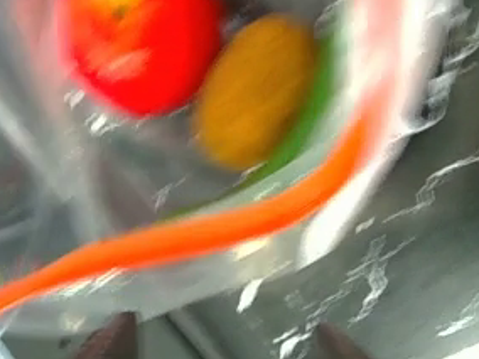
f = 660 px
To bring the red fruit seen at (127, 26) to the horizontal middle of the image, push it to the right.
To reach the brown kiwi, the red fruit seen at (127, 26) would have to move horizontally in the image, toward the right.
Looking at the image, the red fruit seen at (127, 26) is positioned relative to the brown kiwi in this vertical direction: up.
